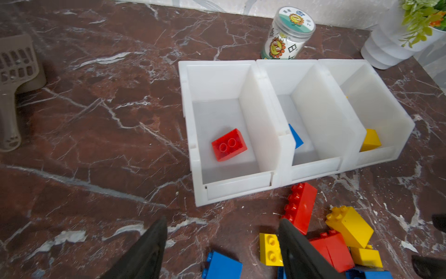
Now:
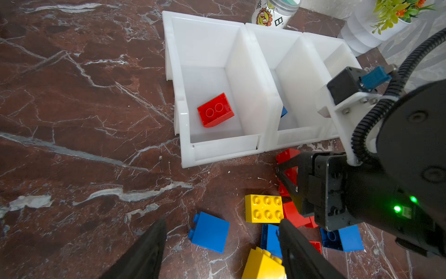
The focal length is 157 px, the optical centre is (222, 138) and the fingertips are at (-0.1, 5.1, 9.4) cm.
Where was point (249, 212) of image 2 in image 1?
[263, 253]
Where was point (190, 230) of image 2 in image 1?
[204, 269]
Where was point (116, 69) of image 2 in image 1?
[140, 110]
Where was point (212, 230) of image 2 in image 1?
[225, 271]
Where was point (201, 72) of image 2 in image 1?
[215, 105]
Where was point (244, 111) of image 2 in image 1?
[257, 143]
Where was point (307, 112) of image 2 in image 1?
[326, 142]
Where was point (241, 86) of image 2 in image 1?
[253, 120]
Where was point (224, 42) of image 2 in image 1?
[235, 79]
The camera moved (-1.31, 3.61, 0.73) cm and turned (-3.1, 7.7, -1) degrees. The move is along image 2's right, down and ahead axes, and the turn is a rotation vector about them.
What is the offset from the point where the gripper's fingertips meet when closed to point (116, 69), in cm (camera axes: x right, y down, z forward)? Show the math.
Same point in image 1: (140, 110)
Lens distortion: small, but non-square pixels can throw off triangulation
Estimated depth ≈ 23.8 cm
Right of the camera ≈ -16.1 cm
Down from the camera ≈ -9.8 cm
From the fingertips = (right, down, depth) - fingertips = (-16.1, -9.8, 23.8) - (-0.1, 5.1, 9.4) = (-16.0, -14.9, 14.4) cm
Between the fingers? no
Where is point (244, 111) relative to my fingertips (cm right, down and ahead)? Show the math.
Same point in image 1: (257, 143)
Lens distortion: small, but non-square pixels can throw off triangulation
Estimated depth ≈ 25.3 cm
Right of the camera ≈ 3.6 cm
Down from the camera ≈ -4.1 cm
From the fingertips = (right, down, depth) - fingertips = (3.6, -4.1, 25.3) - (-0.1, 5.1, 9.4) = (3.7, -9.2, 15.9) cm
Between the fingers? no
